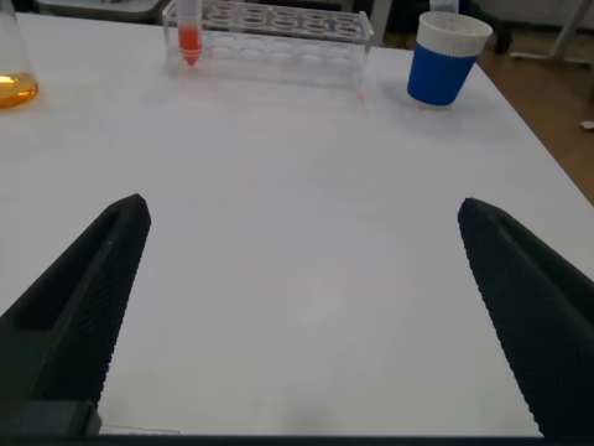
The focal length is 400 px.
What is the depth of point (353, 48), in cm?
48.3
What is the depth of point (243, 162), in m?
0.38
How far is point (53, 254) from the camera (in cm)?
28.1
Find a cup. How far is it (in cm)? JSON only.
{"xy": [454, 35], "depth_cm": 41.9}
